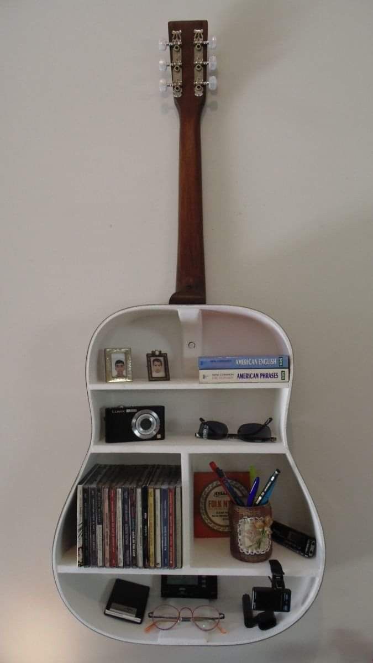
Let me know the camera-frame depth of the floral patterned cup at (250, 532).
85.0 cm.
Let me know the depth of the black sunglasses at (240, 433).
88.3 cm.
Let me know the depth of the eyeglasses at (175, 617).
90.7 cm.
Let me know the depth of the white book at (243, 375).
86.1 cm.
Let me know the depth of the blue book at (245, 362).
86.2 cm.
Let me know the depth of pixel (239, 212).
100.8 cm.
